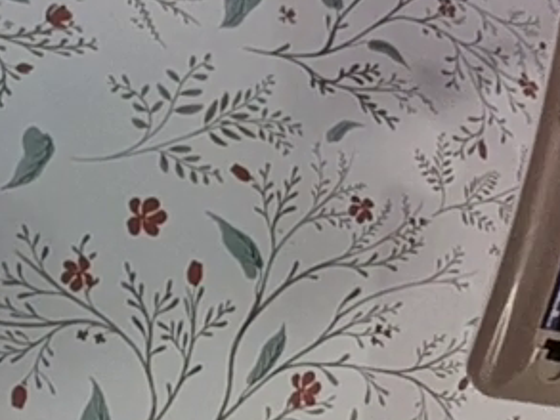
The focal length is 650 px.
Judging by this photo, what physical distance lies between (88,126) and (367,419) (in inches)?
6.72

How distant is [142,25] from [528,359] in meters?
0.204

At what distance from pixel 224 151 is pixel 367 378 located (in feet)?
0.383

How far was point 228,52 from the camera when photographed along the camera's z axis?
29.2 cm

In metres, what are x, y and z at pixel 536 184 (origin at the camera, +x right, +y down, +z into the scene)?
(0.080, -0.008, 0.194)

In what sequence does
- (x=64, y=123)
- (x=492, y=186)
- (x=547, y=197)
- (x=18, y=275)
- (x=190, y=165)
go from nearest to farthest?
(x=547, y=197) < (x=18, y=275) < (x=64, y=123) < (x=190, y=165) < (x=492, y=186)

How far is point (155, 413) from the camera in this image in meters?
0.229

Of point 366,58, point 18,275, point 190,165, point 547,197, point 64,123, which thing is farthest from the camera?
point 366,58

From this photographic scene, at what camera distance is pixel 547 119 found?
192mm

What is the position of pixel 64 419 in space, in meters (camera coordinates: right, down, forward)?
(-0.074, 0.074, 0.212)

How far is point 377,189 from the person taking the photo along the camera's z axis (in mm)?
311

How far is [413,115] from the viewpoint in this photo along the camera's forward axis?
34.0 cm

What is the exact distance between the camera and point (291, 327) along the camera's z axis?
0.877ft

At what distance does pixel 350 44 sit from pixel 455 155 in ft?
0.269

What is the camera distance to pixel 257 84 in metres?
0.294

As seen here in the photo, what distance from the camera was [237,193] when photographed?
0.272 meters

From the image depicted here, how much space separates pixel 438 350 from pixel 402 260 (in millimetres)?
47

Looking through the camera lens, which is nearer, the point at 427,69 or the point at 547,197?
the point at 547,197

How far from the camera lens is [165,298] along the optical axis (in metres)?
0.243

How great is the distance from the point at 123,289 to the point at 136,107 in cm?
7.6

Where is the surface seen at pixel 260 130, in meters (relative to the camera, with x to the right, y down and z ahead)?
(-0.008, -0.035, 0.287)

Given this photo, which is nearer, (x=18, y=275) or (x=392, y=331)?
(x=18, y=275)

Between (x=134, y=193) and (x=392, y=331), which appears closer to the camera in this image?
(x=134, y=193)
